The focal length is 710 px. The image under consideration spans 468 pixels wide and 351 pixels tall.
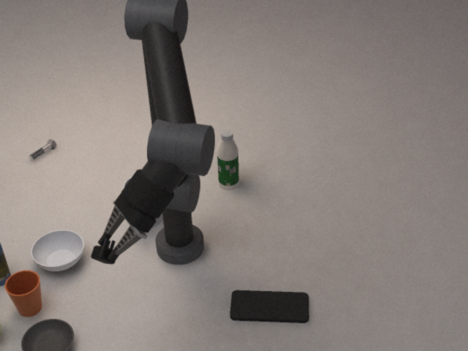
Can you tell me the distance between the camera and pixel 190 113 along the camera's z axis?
3.772 feet

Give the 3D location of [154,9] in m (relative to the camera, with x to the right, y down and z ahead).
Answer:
(-0.135, -0.281, 1.203)

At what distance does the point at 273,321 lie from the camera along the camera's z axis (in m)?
1.430

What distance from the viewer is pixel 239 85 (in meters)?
2.135

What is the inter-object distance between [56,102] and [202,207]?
25.62 inches

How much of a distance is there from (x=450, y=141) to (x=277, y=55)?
2.134 feet

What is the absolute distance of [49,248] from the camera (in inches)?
62.86

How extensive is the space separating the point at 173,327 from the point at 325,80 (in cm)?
101.3

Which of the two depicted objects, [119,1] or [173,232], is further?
[119,1]

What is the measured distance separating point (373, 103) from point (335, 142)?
0.224 m

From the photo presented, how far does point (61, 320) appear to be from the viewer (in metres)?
1.424

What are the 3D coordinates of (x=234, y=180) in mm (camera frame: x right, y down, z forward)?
(1, 13, 1741)

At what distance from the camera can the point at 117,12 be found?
253.8 cm

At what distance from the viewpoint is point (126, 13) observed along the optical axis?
1214mm

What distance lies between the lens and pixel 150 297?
1492mm

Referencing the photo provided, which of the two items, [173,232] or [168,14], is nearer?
[168,14]

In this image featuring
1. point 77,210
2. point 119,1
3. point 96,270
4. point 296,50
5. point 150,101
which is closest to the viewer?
point 150,101
